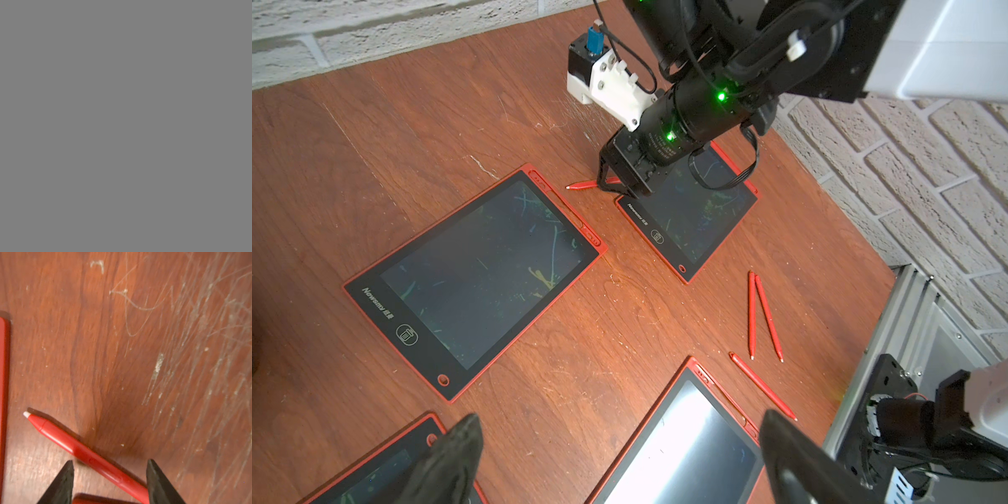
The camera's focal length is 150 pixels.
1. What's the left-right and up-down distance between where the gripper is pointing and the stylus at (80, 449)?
Left: 22 mm / up: 9 mm
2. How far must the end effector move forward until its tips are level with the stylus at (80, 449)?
7 mm
